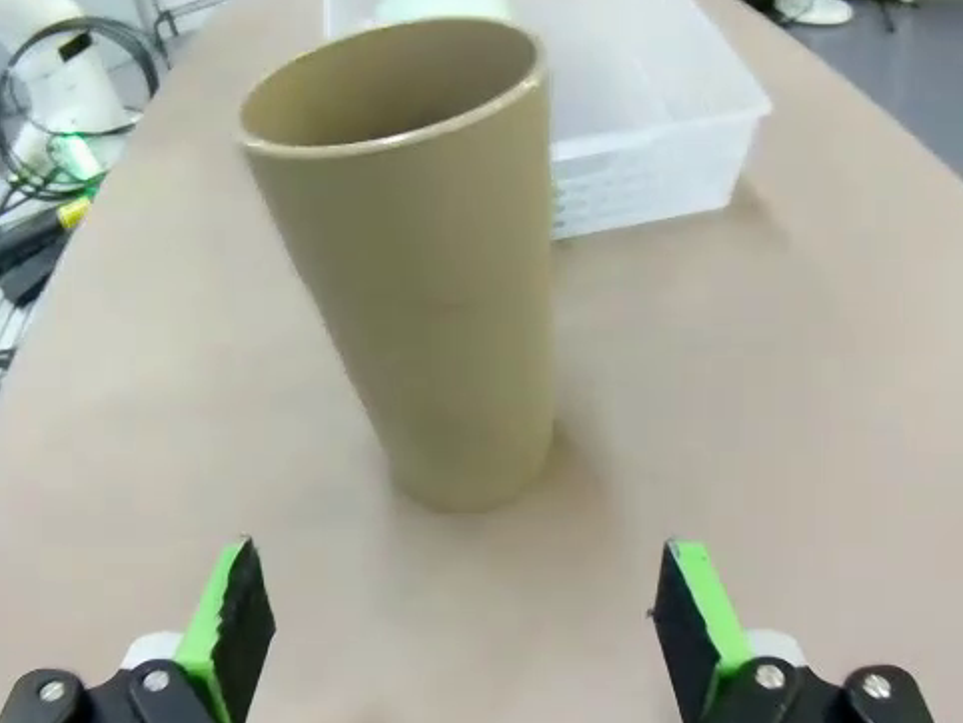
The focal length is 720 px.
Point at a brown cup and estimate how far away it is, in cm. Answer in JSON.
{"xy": [426, 286], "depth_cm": 18.0}
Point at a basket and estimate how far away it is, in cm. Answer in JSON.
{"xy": [666, 92], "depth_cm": 42.6}
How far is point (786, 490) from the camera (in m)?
0.25
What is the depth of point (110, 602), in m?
0.26
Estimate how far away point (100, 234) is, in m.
0.48
